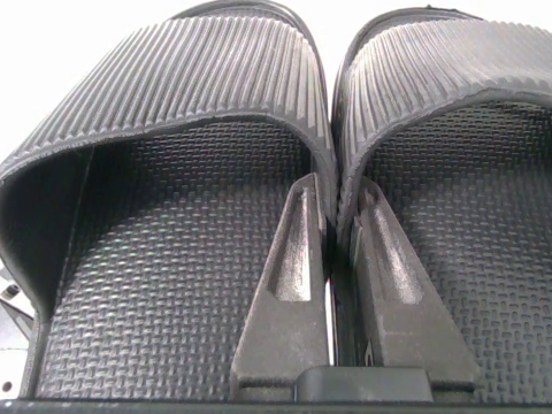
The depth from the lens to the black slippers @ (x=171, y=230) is 12.7 centimeters.
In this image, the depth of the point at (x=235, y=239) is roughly 12.2 centimeters.
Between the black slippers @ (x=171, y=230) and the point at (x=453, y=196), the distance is 9.5 centimeters.
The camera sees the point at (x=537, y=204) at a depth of 11.9 centimeters.
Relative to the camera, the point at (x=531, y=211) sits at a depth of 11.9 centimeters.
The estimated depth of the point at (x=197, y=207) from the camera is 13.0 centimeters.
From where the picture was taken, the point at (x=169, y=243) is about 12.5 centimeters away.
